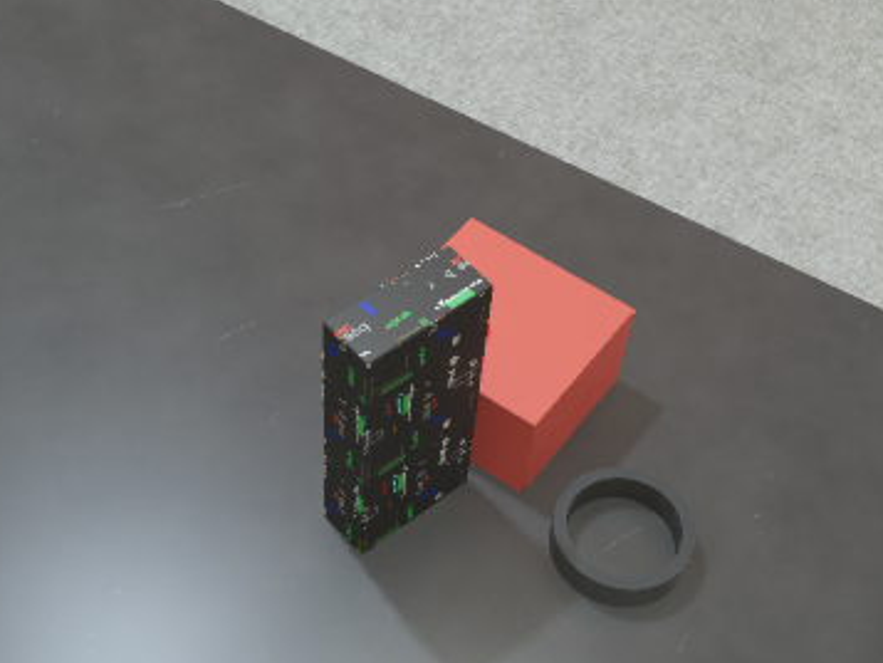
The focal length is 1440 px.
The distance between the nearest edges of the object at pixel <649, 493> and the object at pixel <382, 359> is 6.4 cm.
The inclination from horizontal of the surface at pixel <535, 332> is 0 deg.
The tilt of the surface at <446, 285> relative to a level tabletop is 0 deg.
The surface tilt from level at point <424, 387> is 90 deg.
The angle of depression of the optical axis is 51 deg.
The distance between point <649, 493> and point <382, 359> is 26.2 cm.
